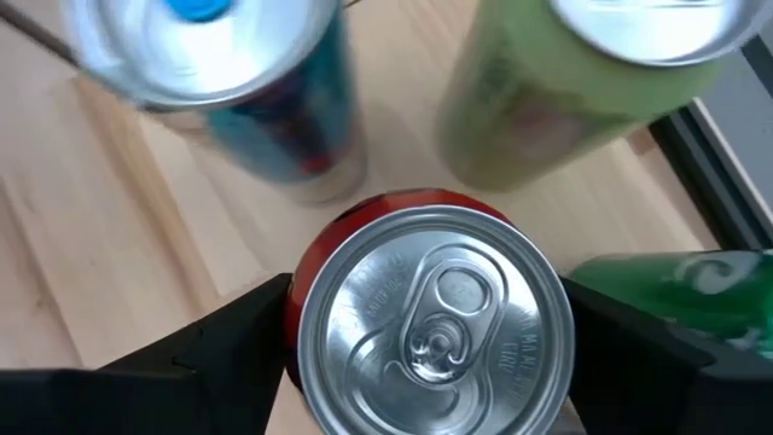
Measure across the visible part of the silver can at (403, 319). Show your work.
Real span ≈ 5.2 cm
Edge pixels: (301, 319), (571, 319)
Span in pixels = 571 - 301 = 270 px
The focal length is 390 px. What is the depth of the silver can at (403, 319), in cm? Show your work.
Distance from the camera = focal length * real span / span in pixels = 390 * 5.2 / 270 = 7.5 cm
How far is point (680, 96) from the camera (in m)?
0.086
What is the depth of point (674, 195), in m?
0.233
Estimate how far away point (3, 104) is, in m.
0.250
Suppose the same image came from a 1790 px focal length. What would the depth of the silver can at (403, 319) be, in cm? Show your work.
Distance from the camera = focal length * real span / span in pixels = 1790 * 5.2 / 270 = 34.5 cm
